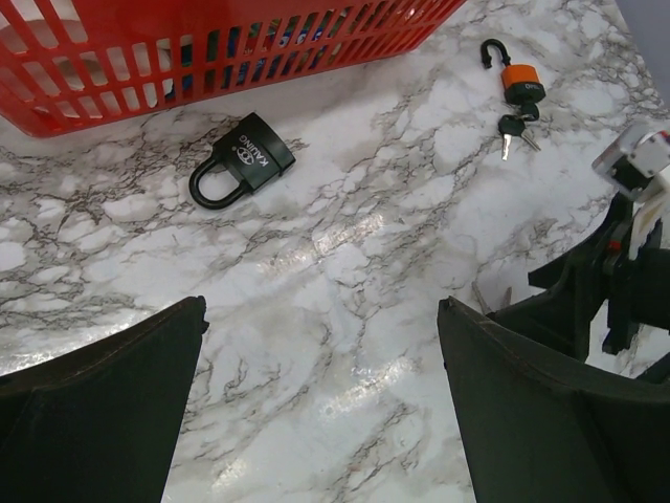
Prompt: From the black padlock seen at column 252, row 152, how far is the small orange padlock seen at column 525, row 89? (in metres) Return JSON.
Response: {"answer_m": 0.332}

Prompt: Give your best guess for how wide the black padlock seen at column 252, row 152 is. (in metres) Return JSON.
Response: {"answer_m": 0.051}

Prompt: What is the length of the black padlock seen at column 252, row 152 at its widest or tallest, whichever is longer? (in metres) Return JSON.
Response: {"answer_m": 0.088}

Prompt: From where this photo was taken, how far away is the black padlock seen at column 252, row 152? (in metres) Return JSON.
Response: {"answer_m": 0.346}

